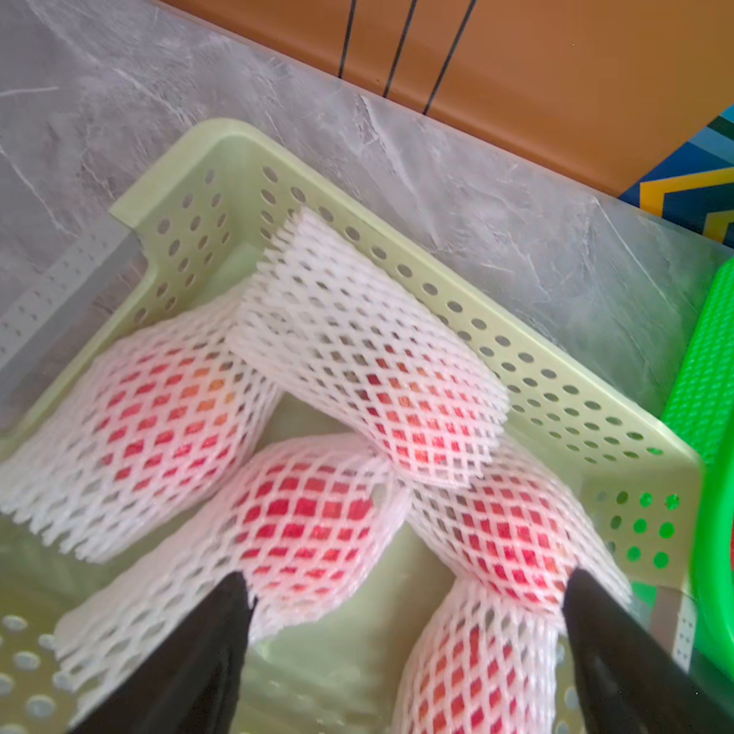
How much approach distance remains between the fingertips and the pale yellow basket at (527, 375) (cm)? Use a full sentence.
=> Moving straight along its axis, the tool tip reaches the level of the pale yellow basket at (527, 375) after 13.2 cm.
Do you need to move left to be aligned with the pale yellow basket at (527, 375)? Yes or no?
=> No
